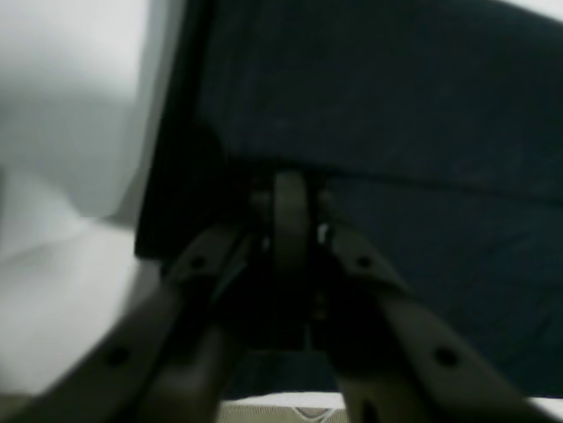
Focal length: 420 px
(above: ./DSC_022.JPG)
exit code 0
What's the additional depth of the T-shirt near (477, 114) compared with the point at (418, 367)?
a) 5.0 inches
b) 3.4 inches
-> b
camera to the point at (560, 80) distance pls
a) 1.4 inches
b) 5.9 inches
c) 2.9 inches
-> b
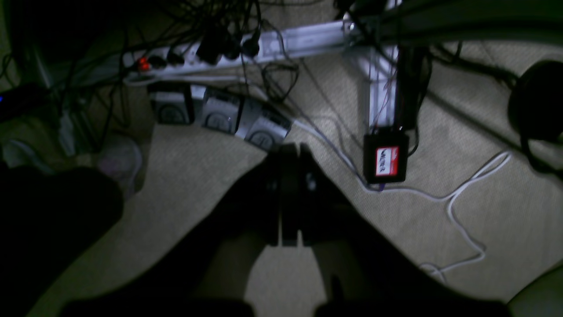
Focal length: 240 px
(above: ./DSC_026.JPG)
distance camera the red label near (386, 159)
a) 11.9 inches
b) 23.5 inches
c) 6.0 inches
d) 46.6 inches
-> b
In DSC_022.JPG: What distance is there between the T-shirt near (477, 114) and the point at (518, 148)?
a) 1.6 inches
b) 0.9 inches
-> b
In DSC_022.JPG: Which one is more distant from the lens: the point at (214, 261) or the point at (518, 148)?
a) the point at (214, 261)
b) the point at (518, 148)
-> b
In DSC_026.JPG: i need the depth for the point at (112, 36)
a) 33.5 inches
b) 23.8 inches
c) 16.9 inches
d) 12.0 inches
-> b
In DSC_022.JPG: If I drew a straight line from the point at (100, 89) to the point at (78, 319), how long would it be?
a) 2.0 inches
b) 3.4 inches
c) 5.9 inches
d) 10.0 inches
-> b
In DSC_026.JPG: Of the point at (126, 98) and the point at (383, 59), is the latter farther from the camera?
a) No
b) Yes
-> a
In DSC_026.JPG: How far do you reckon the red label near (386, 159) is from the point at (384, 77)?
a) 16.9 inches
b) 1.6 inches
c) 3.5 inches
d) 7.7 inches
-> d
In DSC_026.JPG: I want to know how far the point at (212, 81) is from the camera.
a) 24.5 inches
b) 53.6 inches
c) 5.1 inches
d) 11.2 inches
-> a
